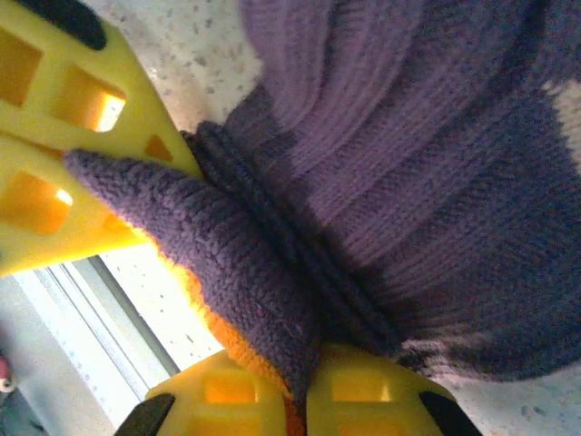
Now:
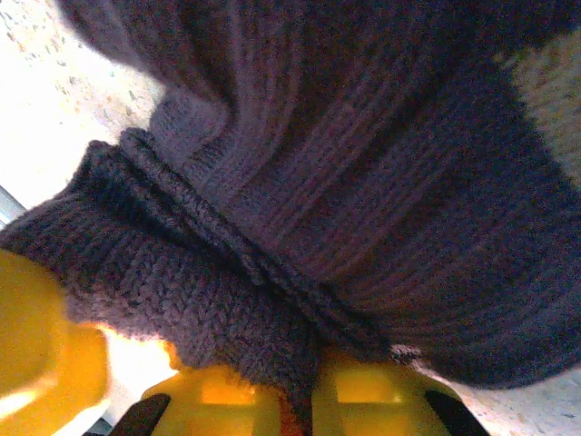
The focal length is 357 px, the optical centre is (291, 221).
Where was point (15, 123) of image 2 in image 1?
hidden
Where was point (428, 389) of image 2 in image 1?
on the gripper
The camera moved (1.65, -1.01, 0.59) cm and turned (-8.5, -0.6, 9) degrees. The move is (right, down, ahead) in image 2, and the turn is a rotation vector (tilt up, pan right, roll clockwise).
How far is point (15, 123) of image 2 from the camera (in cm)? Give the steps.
Same point in image 1: hidden, so can't triangulate
Depth ≈ 13.3 cm
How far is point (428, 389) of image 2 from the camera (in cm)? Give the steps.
Same point in image 1: it moves with the camera, so can't triangulate
Depth ≈ 6.3 cm
